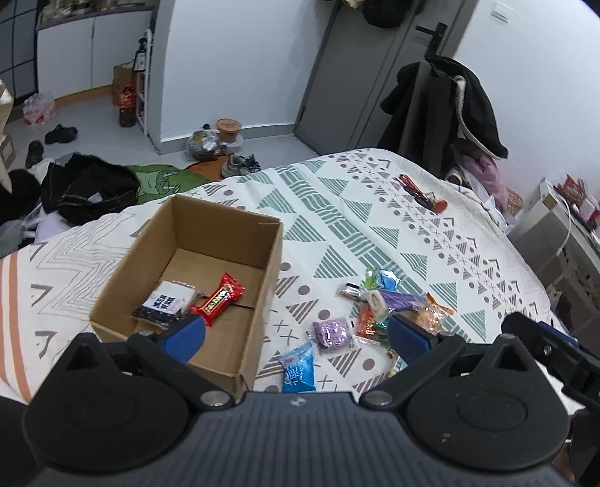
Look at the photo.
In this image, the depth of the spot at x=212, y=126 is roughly 54.0 inches.
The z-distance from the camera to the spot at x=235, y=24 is 38.4 inches.
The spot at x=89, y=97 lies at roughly 60.2 inches from the camera.
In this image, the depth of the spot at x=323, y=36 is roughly 51.0 inches.
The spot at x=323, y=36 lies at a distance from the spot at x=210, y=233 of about 62.1 inches.
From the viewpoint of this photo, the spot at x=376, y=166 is 28.0 inches away.
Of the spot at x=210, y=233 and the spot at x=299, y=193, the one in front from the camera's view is the spot at x=210, y=233.
